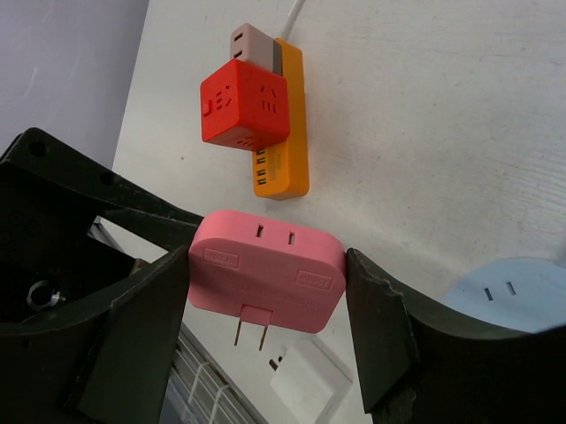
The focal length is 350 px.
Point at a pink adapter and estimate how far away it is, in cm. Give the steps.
Pixel: (263, 271)
Opposite edges: (190, 267), (338, 301)
Span in pixels = √((338 - 190)² + (301 - 267)²) = 152 px
Real span ≈ 6.3 cm
Distance = focal length · real span / span in pixels = 350 · 6.3 / 152 = 14.5 cm
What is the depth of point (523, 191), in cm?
22.2
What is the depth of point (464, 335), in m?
0.06
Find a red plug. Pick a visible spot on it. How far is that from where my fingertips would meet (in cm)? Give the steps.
Where the fingertips would meet: at (268, 255), depth ≈ 14.9 cm
Red plug: at (244, 102), depth ≈ 28.5 cm
Ahead = object depth - fingertip depth = 28.5 - 14.9 = 13.6 cm
Right of the fingertips ≈ -2.6 cm
Down from the fingertips ≈ -11.2 cm
Distance = √(ahead² + right² + down²) = √(13.6² + (-2.6)² + (-11.2)²) = 17.8 cm
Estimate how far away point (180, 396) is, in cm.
47.8
